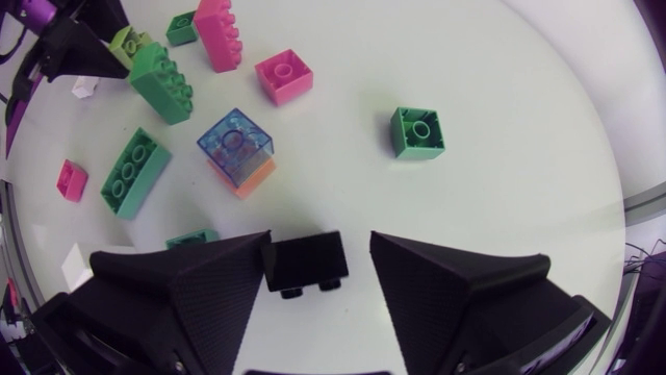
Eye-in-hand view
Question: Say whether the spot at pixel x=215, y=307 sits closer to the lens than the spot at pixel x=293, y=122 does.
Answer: yep

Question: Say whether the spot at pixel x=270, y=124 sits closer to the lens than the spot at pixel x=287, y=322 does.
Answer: nope

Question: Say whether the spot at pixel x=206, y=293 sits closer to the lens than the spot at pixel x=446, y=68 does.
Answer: yep

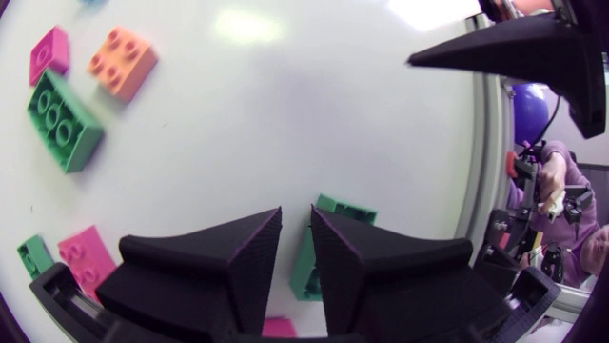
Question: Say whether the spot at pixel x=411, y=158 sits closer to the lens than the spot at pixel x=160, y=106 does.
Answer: nope

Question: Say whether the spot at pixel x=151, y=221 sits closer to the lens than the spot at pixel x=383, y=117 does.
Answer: yep

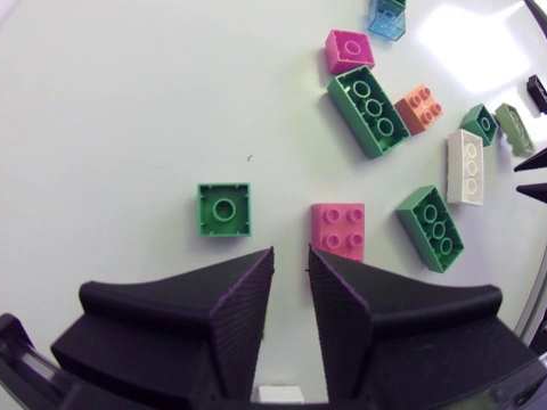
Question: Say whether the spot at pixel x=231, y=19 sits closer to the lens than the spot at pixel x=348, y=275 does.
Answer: nope

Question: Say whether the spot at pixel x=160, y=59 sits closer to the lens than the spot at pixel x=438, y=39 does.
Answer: yep

